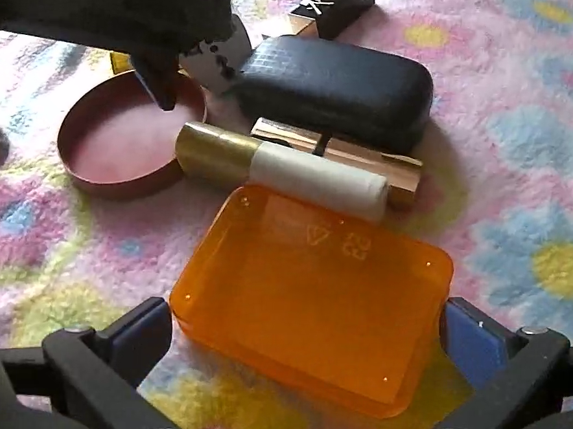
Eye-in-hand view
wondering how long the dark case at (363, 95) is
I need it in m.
About 0.084 m.
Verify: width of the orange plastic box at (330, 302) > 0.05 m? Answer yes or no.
Yes.
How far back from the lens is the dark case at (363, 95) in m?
About 0.194 m.
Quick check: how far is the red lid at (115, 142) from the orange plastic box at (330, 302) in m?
About 0.141 m, straight-line.
